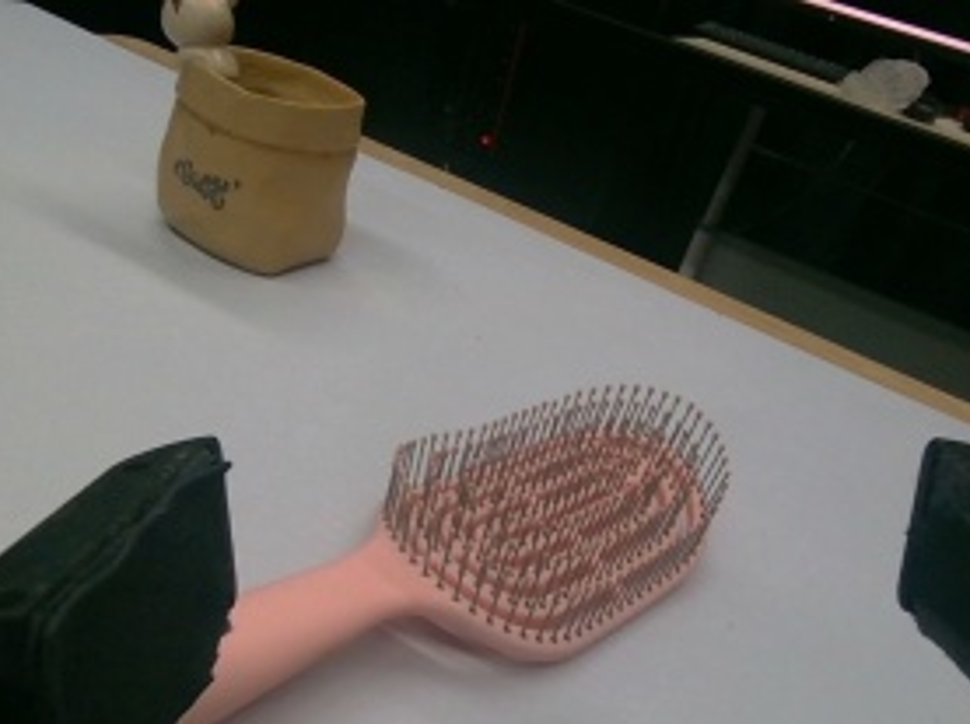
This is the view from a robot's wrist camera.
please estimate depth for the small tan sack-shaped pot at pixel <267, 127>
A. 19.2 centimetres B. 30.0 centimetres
B. 30.0 centimetres
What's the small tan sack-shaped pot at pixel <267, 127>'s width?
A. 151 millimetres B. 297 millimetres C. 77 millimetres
C. 77 millimetres
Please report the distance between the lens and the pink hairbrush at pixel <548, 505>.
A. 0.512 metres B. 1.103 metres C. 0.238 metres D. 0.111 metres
C. 0.238 metres
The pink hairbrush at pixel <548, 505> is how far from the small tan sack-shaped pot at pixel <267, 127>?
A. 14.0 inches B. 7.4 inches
B. 7.4 inches
